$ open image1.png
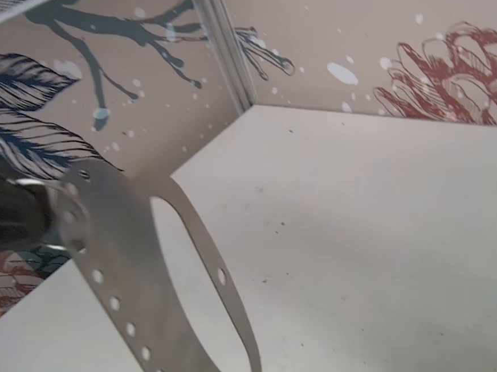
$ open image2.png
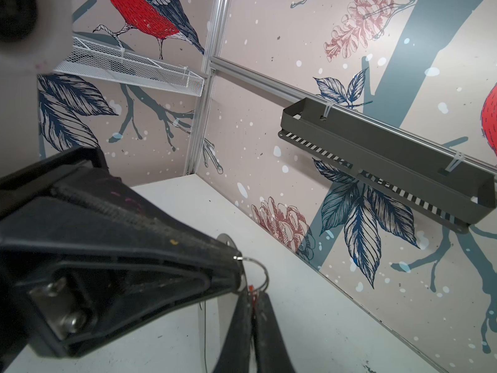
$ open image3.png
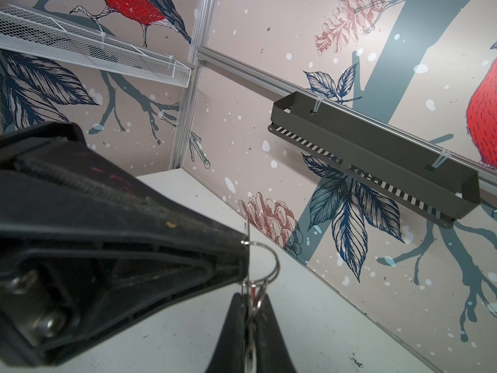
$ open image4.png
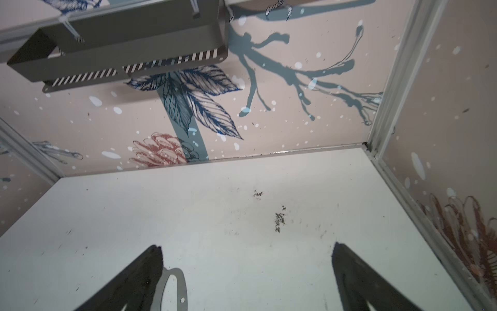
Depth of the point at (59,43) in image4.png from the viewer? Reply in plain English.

Roughly 395 mm.

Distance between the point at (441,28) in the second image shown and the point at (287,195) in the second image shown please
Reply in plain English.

About 515 mm apart.

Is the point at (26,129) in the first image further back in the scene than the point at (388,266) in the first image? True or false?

true

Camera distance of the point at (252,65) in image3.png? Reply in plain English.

Looks like 626 mm.

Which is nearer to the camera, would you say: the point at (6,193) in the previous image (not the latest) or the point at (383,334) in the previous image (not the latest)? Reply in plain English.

The closer one is the point at (6,193) in the previous image (not the latest).

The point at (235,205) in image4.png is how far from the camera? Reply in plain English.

I'd say 474 mm.

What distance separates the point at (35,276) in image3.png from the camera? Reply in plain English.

The point at (35,276) in image3.png sits about 64 mm away.

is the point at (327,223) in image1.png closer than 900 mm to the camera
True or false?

true

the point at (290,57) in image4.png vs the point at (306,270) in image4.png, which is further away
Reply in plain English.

The farther one is the point at (290,57) in image4.png.

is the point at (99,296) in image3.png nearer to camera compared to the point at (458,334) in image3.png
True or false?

true

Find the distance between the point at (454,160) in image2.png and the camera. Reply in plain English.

About 396 mm from the camera.

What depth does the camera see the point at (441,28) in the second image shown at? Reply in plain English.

About 418 mm from the camera.

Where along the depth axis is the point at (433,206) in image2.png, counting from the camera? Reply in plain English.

About 379 mm.

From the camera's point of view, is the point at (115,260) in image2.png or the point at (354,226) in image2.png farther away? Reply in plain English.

The point at (354,226) in image2.png is more distant.

